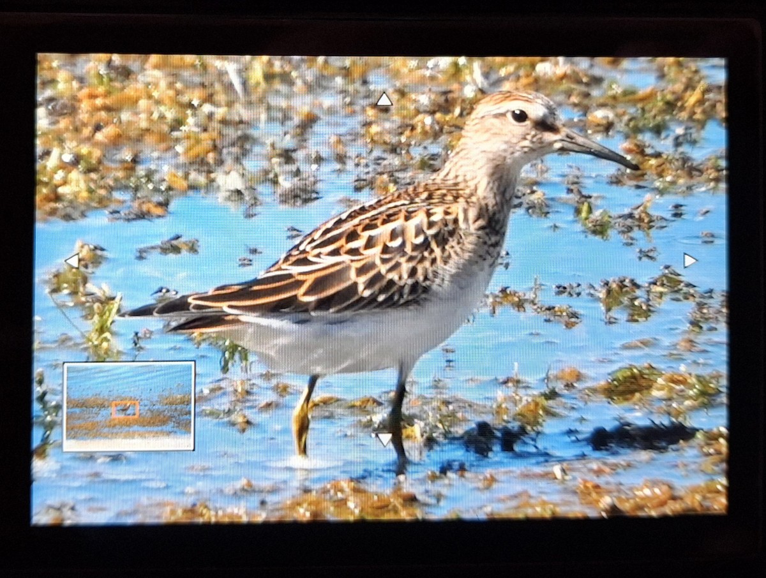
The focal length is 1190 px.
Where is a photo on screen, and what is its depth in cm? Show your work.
Pixel: (378, 289)
Opposite edges: (35, 289), (727, 284)
Span in the image = √((727 − 35)² + (289 − 284)²) = 692 px
True span ≈ 6.4 cm
Depth = focal length × true span ÷ span in the image = 1190 × 6.4 ÷ 692 = 11.0 cm
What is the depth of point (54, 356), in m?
0.11
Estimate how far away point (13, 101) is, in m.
0.11
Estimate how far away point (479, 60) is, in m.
0.11
